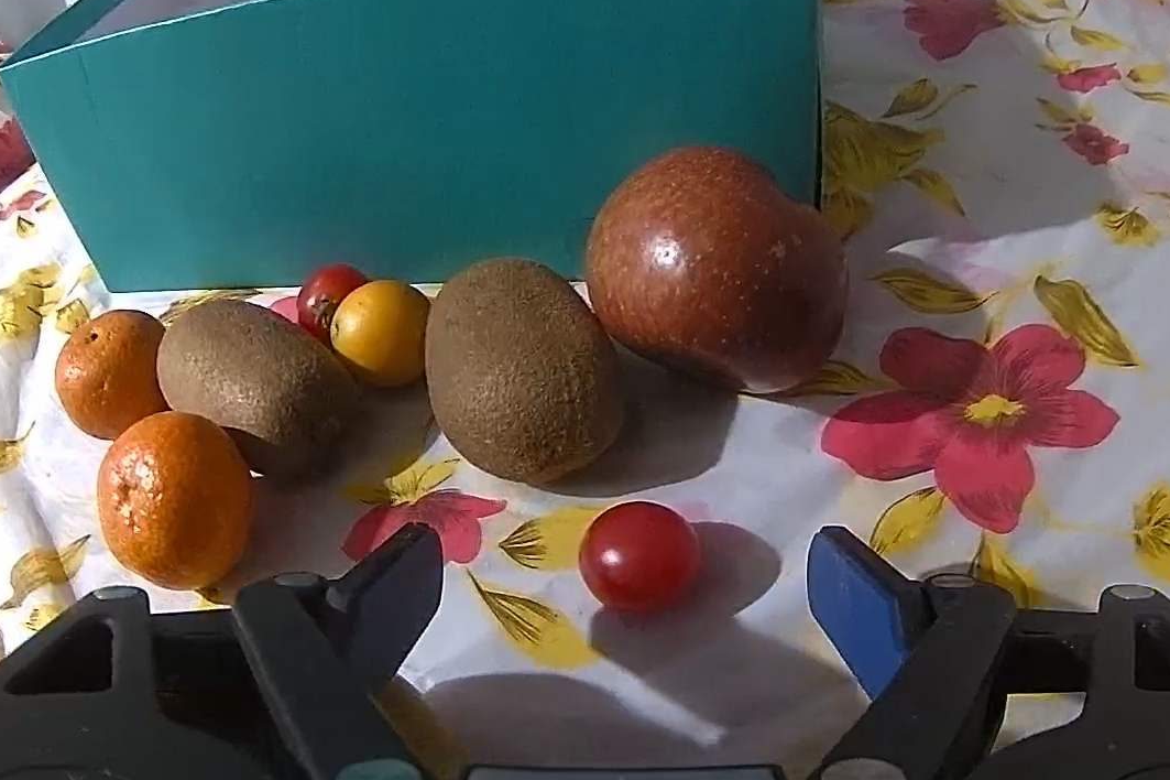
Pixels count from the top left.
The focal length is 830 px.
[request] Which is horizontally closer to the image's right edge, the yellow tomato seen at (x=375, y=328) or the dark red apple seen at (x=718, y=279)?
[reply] the dark red apple
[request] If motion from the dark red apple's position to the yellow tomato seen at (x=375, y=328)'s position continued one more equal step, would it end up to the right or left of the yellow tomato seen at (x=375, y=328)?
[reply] left
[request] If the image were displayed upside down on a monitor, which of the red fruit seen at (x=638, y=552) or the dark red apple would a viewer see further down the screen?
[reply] the dark red apple
